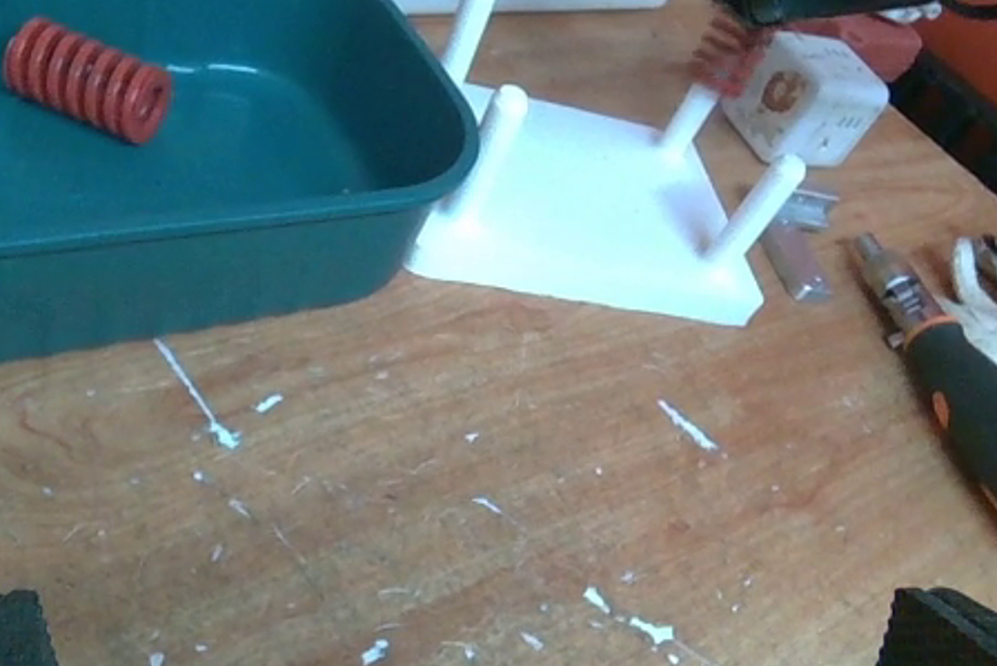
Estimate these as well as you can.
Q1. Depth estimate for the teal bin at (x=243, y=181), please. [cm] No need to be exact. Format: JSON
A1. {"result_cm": 34}

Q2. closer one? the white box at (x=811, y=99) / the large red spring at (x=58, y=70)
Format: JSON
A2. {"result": "large red spring"}

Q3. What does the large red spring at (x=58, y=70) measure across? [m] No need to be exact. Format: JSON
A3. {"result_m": 0.03}

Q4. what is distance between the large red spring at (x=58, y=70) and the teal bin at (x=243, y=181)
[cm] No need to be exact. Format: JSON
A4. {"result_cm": 7}

